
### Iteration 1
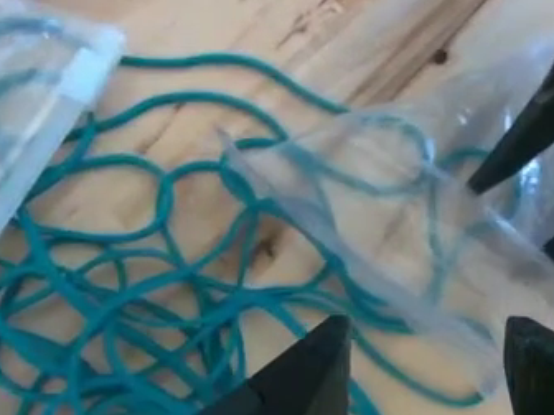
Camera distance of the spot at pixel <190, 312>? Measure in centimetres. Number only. 15.1
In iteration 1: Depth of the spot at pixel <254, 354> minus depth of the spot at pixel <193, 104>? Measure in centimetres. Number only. -2.6

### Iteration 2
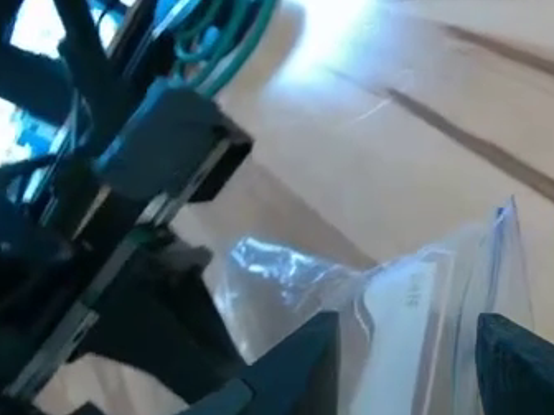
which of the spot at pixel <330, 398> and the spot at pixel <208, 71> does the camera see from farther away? spot at pixel <208, 71>
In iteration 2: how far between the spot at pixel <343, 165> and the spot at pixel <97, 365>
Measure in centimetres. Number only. 19.2

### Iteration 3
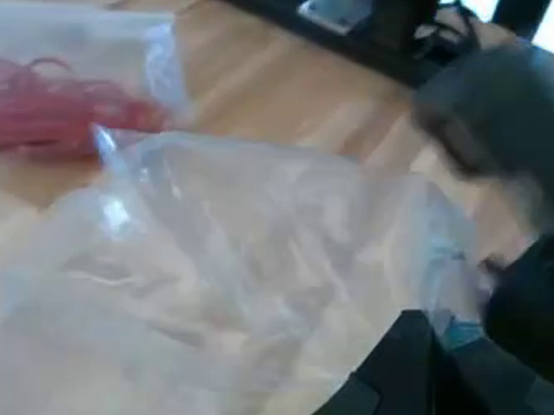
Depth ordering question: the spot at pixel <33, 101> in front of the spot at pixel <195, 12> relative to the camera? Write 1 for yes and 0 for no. 1
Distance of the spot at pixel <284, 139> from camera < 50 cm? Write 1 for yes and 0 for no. 1

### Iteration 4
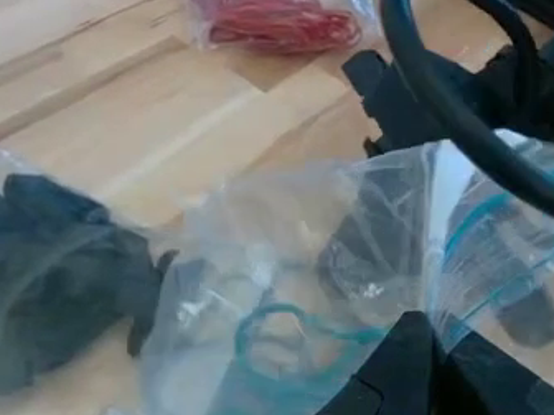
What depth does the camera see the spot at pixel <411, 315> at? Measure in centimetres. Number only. 9.8
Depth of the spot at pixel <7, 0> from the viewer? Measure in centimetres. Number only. 42.6
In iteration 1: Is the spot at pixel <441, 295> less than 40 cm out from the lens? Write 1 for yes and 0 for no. 1
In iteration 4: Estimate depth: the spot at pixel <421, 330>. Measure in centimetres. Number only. 8.9
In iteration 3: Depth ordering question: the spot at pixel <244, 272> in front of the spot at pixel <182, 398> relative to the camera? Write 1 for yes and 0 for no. 0
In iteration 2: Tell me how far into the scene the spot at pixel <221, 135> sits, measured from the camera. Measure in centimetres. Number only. 15.7
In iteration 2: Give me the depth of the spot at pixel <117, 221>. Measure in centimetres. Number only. 16.3
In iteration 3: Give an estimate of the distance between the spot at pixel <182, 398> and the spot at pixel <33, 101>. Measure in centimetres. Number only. 20.7
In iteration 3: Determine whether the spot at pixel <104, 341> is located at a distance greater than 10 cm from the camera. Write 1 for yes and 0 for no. 1
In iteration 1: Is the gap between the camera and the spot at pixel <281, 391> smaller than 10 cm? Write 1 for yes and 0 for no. 1
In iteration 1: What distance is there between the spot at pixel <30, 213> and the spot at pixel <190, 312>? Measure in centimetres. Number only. 5.0
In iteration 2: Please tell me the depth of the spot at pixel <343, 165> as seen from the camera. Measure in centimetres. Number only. 21.1
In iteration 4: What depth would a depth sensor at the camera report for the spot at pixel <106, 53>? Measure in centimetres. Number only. 40.2
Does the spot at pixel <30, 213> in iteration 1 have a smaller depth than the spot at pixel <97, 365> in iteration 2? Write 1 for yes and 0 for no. 1
